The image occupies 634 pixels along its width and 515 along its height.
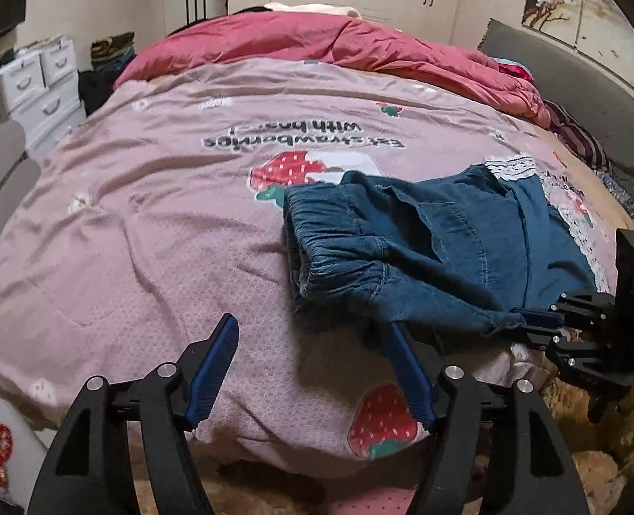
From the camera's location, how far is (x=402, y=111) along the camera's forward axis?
0.420m

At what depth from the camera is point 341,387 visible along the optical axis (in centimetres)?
15.7

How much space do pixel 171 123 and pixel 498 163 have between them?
52.6 cm

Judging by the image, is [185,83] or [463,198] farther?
[185,83]

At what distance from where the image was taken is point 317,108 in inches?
14.41

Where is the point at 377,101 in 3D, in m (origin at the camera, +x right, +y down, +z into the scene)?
(0.124, -0.312, 0.454)

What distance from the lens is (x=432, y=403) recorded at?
6.5cm

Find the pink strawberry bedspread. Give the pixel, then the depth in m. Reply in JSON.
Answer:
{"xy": [171, 221], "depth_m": 0.204}

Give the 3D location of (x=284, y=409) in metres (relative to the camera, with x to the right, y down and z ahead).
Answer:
(-0.019, 0.095, 0.144)

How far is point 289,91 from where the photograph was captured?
1.386 feet

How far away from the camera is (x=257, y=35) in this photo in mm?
567

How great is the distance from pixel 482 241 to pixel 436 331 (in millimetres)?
133

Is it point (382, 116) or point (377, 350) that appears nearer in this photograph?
point (377, 350)

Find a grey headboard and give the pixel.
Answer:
[574,80]

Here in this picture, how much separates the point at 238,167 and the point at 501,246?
0.962ft

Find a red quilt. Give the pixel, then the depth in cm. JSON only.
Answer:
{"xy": [330, 41], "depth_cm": 63.6}

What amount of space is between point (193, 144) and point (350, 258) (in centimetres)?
26.0

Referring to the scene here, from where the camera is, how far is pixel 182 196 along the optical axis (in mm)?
232

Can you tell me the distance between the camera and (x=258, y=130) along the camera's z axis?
31.5 cm

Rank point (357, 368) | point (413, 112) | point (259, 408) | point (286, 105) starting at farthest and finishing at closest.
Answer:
point (413, 112) > point (286, 105) > point (357, 368) > point (259, 408)
